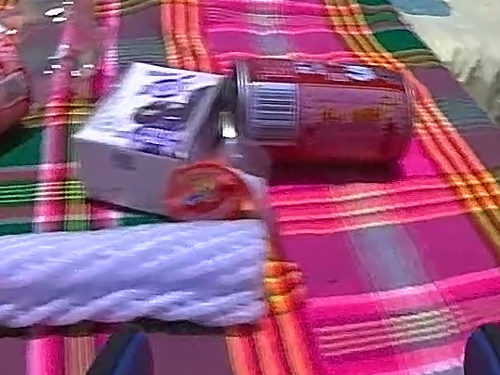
Q1. Would the white ribbed wad at [121, 281] survive a crop that discards the right half of the image?
A1. Yes.

Q2. Sliding the round orange-topped lid at [209, 188] straight sideways in the image until it meets the white ribbed wad at [121, 281], which direction would it travel: right or left?
A2. Left.

Q3. Keeping the round orange-topped lid at [209, 188] visible while masking the red drink can at [329, 110], from which side of the image should a card slide in: left or right?
A3. Right.

Q4. Reading the picture upward from its lower edge, which comes last, the red drink can at [329, 110] or the white ribbed wad at [121, 281]?
A4. The red drink can.

